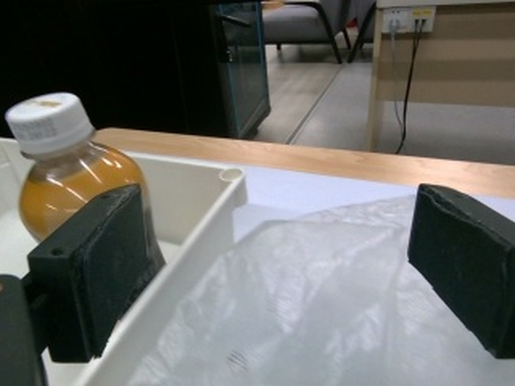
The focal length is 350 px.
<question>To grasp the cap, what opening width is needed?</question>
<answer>2.9 cm.</answer>
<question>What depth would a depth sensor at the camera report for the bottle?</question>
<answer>15.7 cm.</answer>
